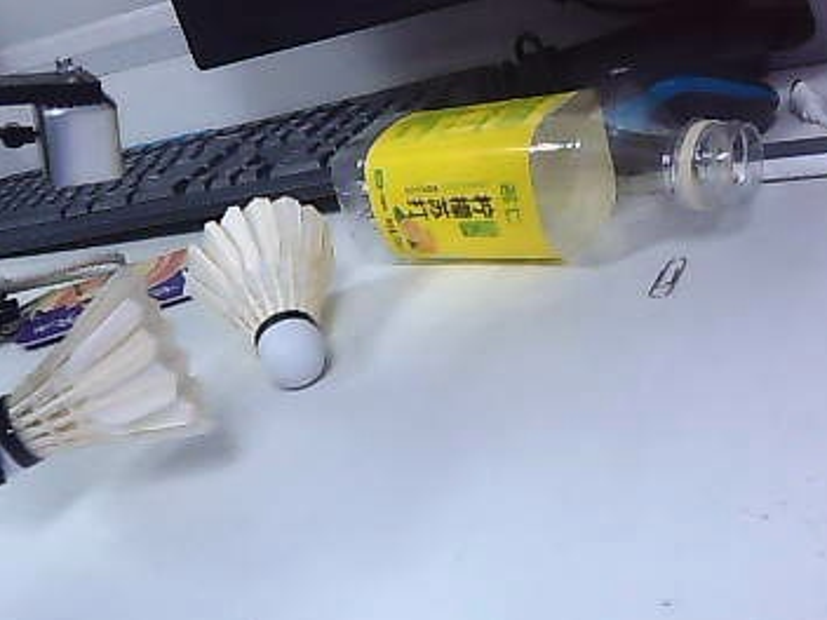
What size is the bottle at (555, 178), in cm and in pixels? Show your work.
Real size ≈ 17.5 cm
Endpoints: (341, 207), (760, 152)
Apparent size = sqrt((760 - 341)^2 + (207 - 152)^2) = 423 px
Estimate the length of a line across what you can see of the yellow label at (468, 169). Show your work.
Real size ≈ 6.2 cm
Endpoints: (468, 106), (468, 259)
Apparent size = 259 - 106 = 153 px
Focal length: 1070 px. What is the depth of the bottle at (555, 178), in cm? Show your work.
Depth = focal length * real size / apparent size = 1070 * 17.5 / 423 = 44.3 cm
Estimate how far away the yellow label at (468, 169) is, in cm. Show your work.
Depth = focal length * real size / apparent size = 1070 * 6.2 / 153 = 43.4 cm
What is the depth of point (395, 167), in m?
0.446
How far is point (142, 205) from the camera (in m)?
0.636
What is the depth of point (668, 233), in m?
0.418
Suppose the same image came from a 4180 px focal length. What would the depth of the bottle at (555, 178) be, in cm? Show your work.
Depth = focal length * real size / apparent size = 4180 * 17.5 / 423 = 172.9 cm
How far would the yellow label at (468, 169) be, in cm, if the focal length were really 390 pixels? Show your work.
Depth = focal length * real size / apparent size = 390 * 6.2 / 153 = 15.8 cm
